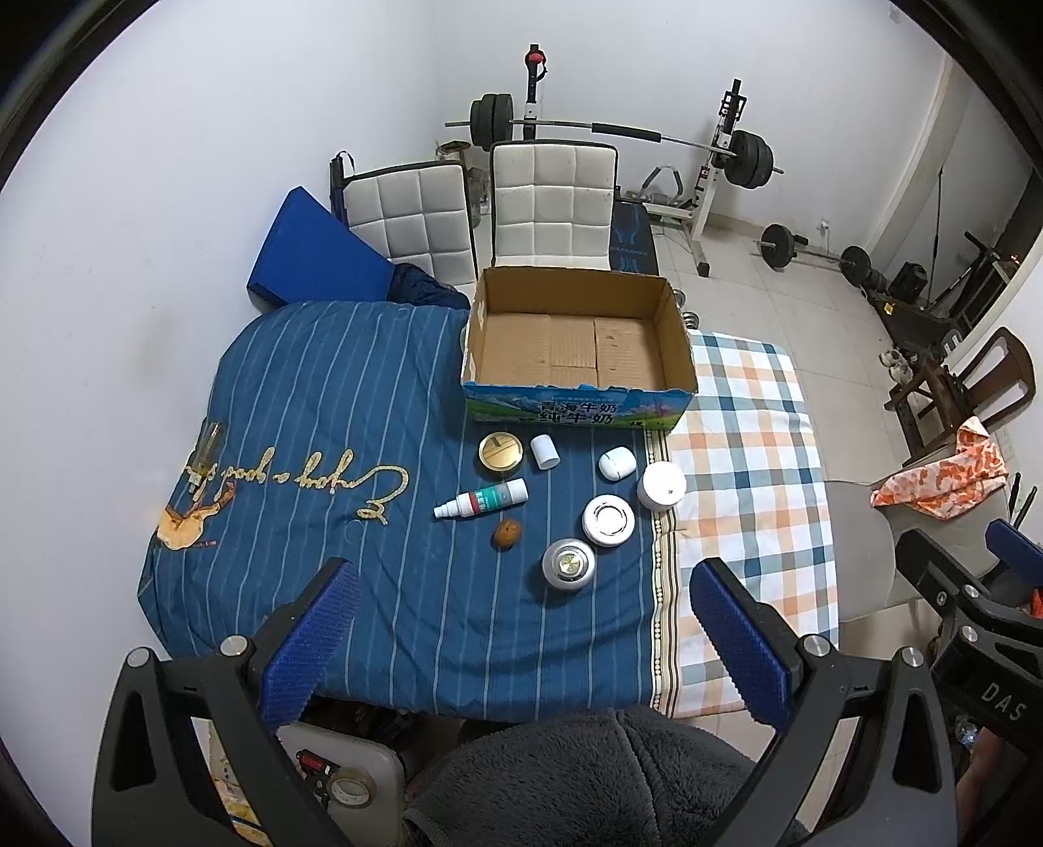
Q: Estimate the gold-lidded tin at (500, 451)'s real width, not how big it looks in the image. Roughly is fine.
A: 3 inches
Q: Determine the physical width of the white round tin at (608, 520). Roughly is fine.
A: 3 inches
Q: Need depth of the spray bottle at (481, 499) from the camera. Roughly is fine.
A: 22 inches
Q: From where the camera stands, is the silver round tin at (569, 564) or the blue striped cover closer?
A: the silver round tin
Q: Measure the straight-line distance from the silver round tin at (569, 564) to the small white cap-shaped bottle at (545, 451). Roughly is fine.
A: 7 inches
